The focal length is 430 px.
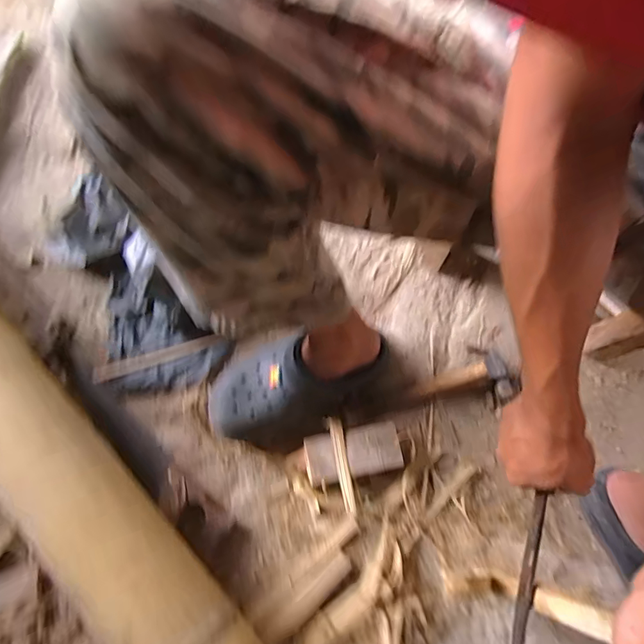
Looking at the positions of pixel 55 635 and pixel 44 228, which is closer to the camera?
pixel 55 635

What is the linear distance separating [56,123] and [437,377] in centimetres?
80.2

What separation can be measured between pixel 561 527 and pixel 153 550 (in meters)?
0.538

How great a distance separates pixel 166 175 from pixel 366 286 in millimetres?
435

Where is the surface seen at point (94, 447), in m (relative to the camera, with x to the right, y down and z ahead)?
(-0.280, 0.156, 0.547)

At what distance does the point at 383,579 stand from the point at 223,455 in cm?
26.8

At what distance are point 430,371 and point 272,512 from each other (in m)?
0.304

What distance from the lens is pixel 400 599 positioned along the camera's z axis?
1.735 feet

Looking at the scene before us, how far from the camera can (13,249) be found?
739mm

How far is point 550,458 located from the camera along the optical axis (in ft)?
1.187

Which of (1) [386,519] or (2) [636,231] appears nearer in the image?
(2) [636,231]

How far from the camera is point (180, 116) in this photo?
27.6cm

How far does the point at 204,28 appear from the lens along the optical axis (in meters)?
0.256

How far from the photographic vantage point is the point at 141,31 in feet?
0.811

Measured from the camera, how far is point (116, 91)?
0.260 meters

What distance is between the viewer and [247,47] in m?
0.263

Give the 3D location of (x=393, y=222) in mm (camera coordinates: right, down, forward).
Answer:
(60, -83, 363)

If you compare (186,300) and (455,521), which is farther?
(455,521)

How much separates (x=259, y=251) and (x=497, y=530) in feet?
1.638

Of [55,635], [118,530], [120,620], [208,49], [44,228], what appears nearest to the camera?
[208,49]

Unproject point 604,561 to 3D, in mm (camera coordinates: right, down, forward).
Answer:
(385, 326, 564)

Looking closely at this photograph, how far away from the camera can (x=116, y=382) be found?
26.25 inches

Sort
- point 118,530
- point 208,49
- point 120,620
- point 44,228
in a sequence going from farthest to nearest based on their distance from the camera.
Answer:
point 44,228 → point 118,530 → point 120,620 → point 208,49
